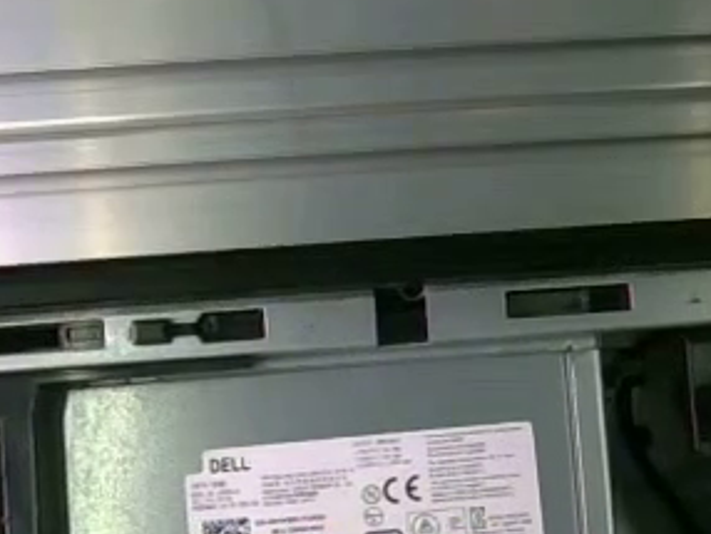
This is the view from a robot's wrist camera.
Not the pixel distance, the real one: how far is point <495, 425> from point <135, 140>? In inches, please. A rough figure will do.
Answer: 9 inches
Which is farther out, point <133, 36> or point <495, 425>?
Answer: point <133, 36>
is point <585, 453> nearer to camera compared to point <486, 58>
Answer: yes
